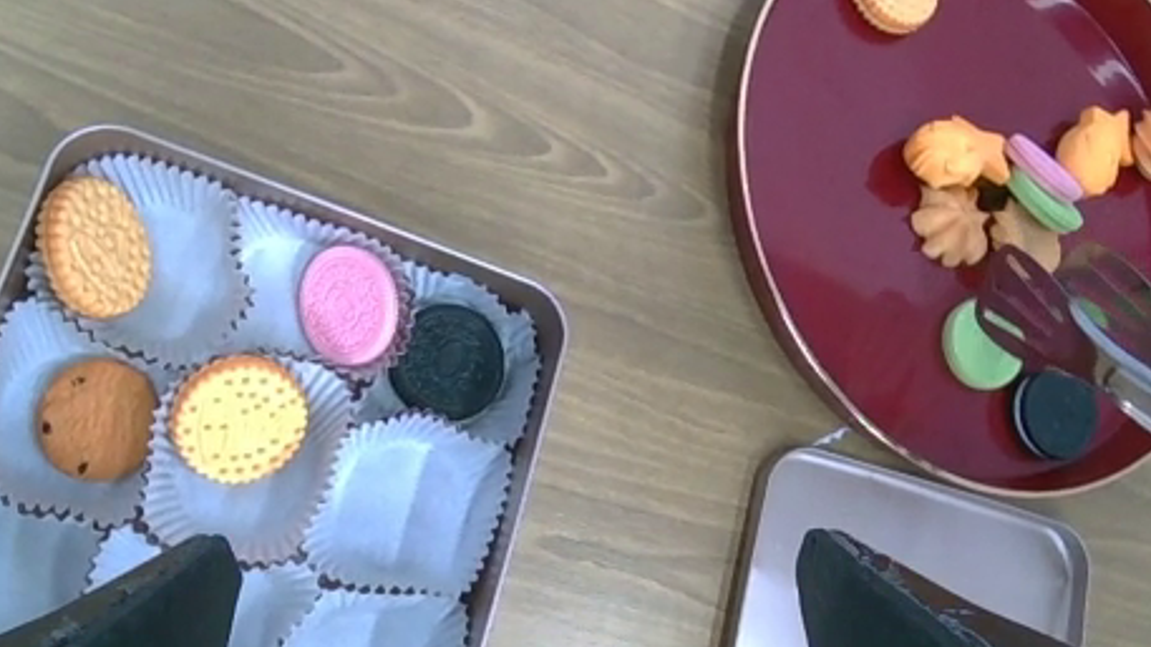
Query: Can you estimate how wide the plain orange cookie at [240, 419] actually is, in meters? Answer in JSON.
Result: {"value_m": 0.046}
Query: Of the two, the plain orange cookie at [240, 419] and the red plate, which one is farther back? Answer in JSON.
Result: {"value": "red plate"}
